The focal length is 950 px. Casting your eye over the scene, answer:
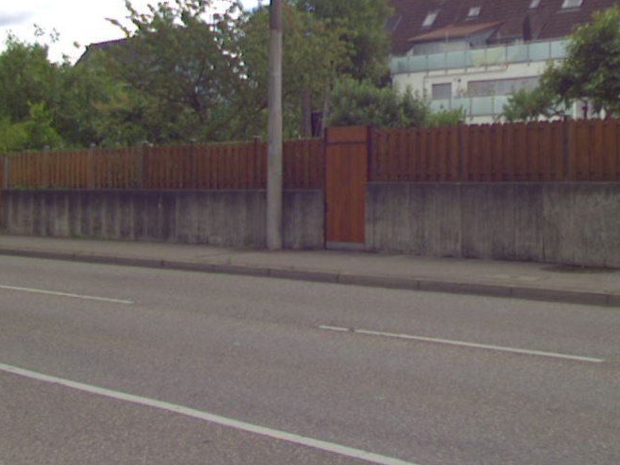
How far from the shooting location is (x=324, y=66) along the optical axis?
24.3 meters

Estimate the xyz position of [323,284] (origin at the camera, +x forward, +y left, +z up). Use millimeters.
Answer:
(13359, -190, -700)

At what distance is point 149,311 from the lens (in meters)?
10.7

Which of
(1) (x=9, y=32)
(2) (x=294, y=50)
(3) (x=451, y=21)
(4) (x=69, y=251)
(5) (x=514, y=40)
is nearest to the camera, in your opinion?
(4) (x=69, y=251)

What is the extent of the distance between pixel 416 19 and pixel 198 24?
120 ft

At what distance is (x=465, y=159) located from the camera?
610 inches

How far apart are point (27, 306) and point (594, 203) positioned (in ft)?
26.4

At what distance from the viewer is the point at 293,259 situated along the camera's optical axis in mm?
15480

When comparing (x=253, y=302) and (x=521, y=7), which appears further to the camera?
(x=521, y=7)

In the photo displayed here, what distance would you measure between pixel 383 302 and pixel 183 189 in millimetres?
9860

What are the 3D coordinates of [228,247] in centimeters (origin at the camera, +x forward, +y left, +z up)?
(1874, 161, -27)

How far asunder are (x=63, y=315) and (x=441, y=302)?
14.2 ft

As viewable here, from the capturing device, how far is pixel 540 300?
37.0 ft

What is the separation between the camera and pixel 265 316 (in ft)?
33.4

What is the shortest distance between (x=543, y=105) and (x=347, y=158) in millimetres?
16567

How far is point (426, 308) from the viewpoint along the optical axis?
1062cm

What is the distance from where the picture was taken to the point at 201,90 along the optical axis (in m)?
27.5

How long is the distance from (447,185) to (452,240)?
869 millimetres

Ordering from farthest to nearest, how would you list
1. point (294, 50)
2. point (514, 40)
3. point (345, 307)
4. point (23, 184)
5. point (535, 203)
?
point (514, 40) > point (294, 50) > point (23, 184) > point (535, 203) > point (345, 307)

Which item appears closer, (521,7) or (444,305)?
(444,305)

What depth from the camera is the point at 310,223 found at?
17.4 m

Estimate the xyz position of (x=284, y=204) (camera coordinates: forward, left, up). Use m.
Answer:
(17.81, 0.48, 0.52)

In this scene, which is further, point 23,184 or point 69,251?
point 23,184
